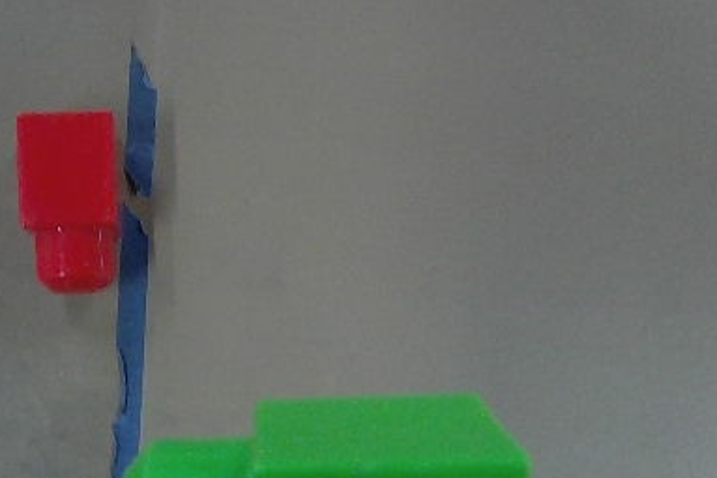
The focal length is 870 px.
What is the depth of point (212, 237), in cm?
31.8
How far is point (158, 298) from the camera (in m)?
0.32
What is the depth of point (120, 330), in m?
0.31
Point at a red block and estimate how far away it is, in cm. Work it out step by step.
Position in the image: (68, 180)
Endpoints: (66, 114), (71, 292)
Size in pixels = √((71 - 66)² + (292 - 114)²) = 178 px
Real size ≈ 5.8 cm
Depth = focal length · real size / size in pixels = 870 · 5.8 / 178 = 28.3 cm
